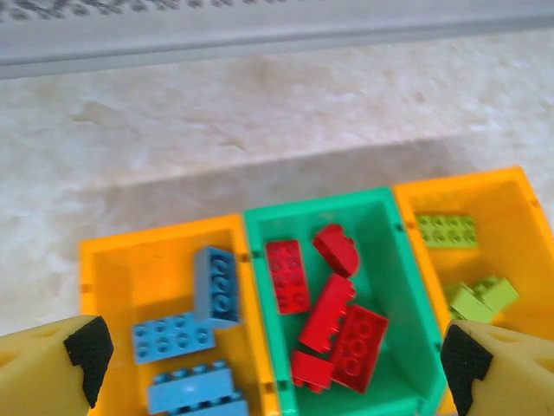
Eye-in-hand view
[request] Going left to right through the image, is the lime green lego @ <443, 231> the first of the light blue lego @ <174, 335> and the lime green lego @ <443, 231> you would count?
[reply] No.
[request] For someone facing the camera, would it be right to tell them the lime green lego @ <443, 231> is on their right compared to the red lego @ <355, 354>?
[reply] No.
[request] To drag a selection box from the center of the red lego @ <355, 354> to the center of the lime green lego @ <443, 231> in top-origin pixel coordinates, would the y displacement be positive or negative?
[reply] Negative.
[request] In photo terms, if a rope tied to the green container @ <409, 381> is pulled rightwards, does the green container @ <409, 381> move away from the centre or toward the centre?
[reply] Away from the centre.
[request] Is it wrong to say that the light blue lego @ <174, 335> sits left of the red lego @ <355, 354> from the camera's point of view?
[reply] No.
